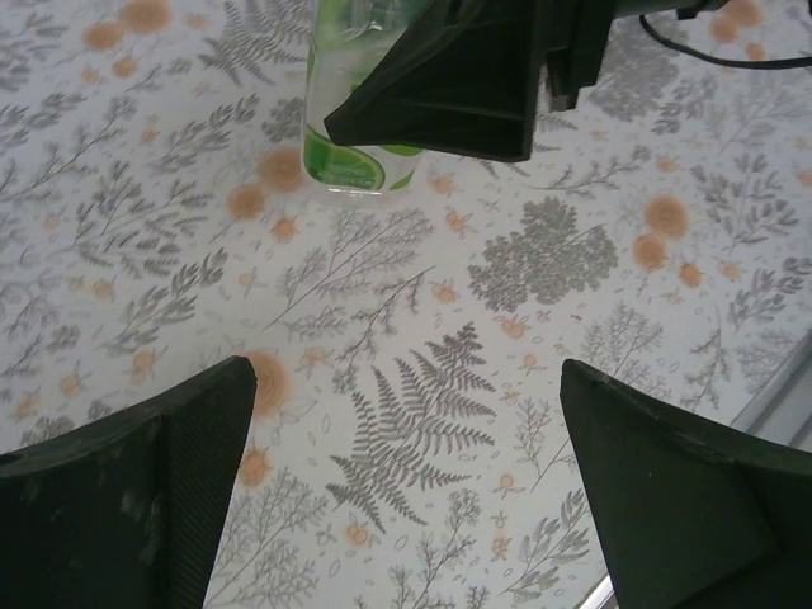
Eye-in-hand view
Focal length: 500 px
**how far the green bottle at 349,146 from gripper fingers
Answer in millimeters. Answer in JSON.**
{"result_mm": 106}

